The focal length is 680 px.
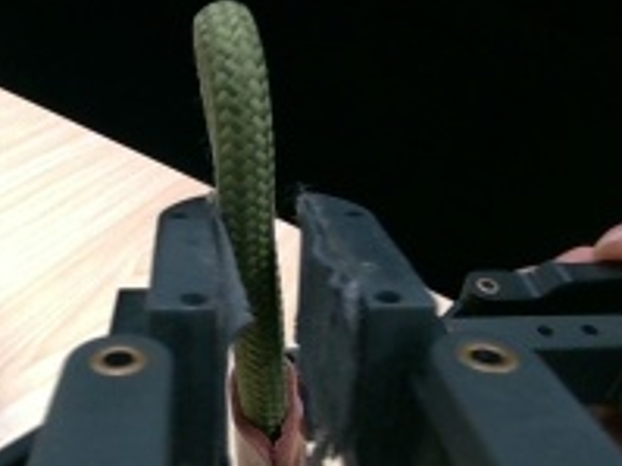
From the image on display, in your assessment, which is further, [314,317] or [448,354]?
[314,317]

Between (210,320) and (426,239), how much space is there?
38.66 inches

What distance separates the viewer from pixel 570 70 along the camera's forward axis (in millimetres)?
875

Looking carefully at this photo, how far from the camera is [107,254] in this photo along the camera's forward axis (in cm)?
39.7

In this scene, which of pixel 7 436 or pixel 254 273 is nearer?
pixel 254 273

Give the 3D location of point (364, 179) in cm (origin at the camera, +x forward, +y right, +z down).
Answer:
(103.5, 7.4, -8.0)

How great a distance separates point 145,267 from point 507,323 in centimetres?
27.6

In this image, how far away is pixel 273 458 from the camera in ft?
0.39

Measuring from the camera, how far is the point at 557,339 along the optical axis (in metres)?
0.16

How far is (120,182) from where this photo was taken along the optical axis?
1.531 feet

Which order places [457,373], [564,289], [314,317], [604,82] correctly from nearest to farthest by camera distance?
[457,373] < [314,317] < [564,289] < [604,82]

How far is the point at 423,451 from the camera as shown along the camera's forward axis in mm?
81

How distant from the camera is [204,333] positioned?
75 mm

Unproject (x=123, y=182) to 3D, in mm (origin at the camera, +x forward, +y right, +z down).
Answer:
(468, -134, -35)

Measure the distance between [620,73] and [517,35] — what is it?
12.4cm

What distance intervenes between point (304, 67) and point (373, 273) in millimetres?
942

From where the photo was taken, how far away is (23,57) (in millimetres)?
1196

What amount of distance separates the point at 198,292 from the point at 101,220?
367mm

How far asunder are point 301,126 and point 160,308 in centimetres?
97.9

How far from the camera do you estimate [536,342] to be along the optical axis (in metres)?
0.16

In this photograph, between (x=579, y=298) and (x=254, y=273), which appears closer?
(x=254, y=273)

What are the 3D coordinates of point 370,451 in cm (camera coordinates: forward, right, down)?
(8.5, 0.7, 2.6)

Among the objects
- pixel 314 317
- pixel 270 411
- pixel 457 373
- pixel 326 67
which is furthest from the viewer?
pixel 326 67
